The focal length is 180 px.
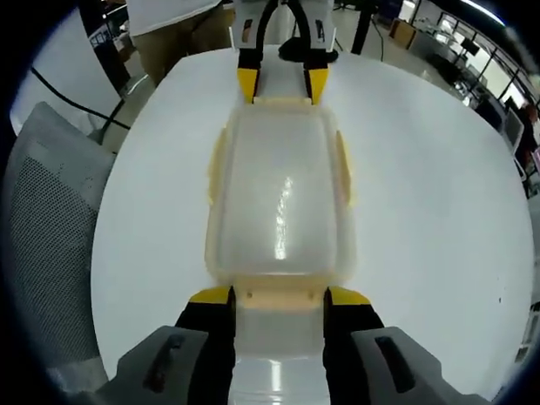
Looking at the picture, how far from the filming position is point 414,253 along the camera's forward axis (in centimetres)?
12.4

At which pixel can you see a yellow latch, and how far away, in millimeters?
(280, 294), 120 millimeters

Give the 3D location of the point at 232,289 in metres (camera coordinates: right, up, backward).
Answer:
(-0.023, -0.053, -0.103)

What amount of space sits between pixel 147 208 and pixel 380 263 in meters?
0.21

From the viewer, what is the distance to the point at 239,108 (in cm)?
19.1

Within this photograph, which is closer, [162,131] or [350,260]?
[350,260]

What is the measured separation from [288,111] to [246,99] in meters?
0.05

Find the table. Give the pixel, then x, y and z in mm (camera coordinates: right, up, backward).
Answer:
[427, 196], at (166, 8, -143)

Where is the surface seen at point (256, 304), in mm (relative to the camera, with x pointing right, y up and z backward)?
(-10, -73, -118)

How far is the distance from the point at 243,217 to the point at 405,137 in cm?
21.1

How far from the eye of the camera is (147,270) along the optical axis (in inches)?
5.08

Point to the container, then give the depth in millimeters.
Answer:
(280, 204), 156 millimeters

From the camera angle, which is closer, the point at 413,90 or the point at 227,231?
the point at 227,231

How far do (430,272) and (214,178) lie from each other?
223 mm

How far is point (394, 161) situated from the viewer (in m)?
0.16

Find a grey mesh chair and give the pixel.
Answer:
(43, 231)

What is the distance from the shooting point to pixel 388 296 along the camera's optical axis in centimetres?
11.3

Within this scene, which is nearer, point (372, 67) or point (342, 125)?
point (342, 125)

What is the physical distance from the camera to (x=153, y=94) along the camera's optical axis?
0.23 meters

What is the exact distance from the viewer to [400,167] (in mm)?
156

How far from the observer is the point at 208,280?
4.97 inches
